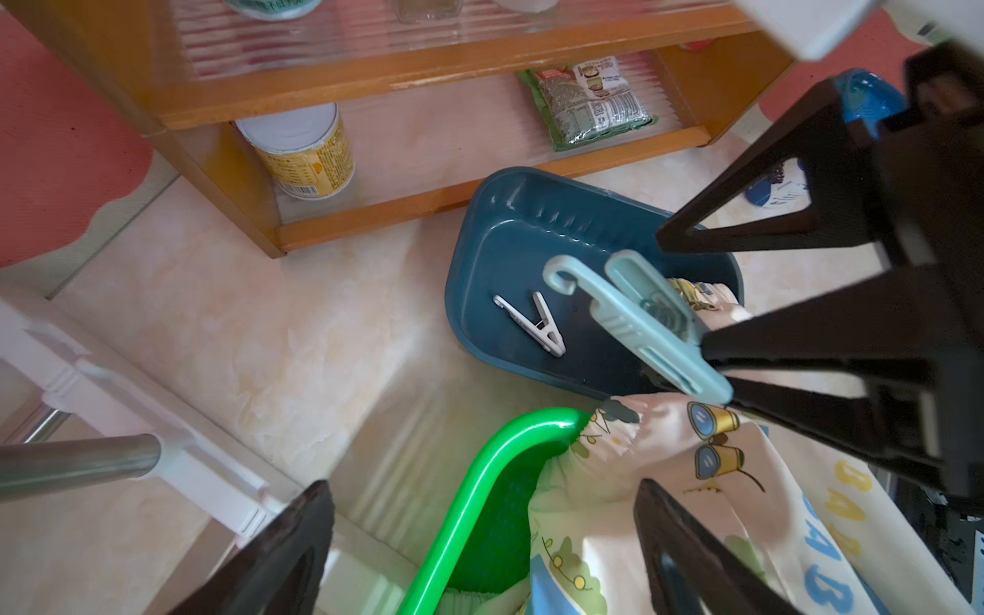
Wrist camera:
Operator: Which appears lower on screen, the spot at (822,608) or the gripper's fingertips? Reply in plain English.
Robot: In the image, the spot at (822,608) appears lower than the gripper's fingertips.
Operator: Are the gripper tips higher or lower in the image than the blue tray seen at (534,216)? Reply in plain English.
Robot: The gripper tips are lower in the image.
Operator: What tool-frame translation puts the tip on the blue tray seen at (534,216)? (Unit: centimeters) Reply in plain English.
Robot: Using the gripper's own axes, the move from the fingertips to the blue tray is 4.9 centimetres to the right, 0.4 centimetres up and 27.9 centimetres forward.
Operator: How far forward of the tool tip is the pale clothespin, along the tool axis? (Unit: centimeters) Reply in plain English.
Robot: The axial distance from the jaws to the pale clothespin is 20.6 centimetres.
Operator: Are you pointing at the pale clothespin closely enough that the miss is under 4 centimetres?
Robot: No.
